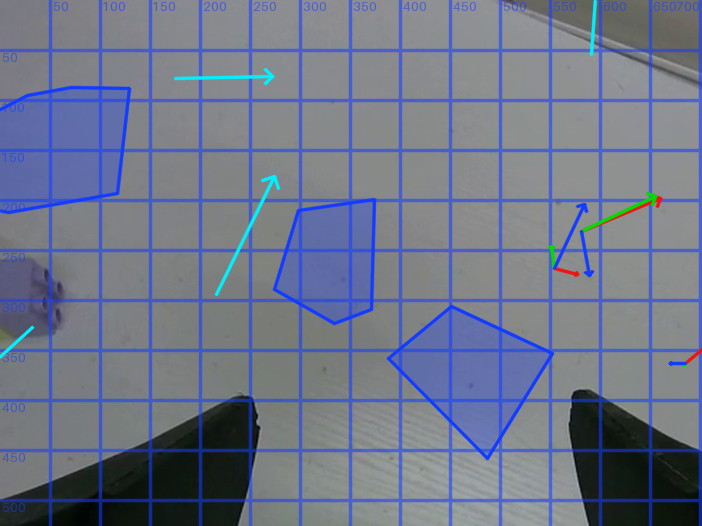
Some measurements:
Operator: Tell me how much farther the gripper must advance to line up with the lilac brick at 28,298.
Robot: About 0.113 m
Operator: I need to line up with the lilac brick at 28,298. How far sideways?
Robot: 0.197 m left
